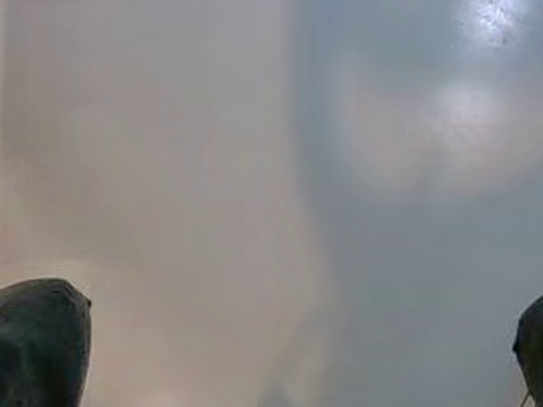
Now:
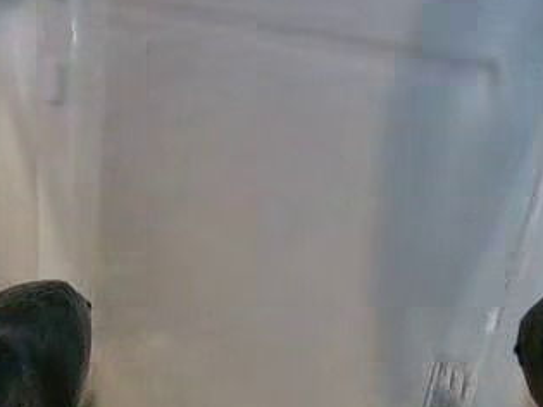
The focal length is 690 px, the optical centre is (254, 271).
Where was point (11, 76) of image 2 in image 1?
out of view
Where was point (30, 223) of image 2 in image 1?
out of view
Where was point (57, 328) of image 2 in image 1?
on the gripper
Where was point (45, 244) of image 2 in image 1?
out of view
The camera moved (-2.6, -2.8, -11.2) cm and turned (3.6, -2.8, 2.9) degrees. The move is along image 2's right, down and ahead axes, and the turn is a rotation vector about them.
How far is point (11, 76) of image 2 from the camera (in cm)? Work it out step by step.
In image 1: out of view, so can't triangulate
Estimated depth ≈ 62.3 cm
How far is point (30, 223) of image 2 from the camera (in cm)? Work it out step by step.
In image 1: out of view, so can't triangulate
Estimated depth ≈ 66.2 cm
